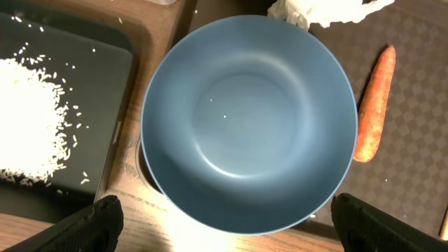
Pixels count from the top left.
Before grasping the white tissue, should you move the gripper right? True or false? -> true
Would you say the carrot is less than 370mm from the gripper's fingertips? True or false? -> true
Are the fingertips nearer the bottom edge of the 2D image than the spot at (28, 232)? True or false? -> false
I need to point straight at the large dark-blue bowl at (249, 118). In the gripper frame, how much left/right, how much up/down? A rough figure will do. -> 27mm right; 31mm down
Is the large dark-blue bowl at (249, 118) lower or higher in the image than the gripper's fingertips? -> higher
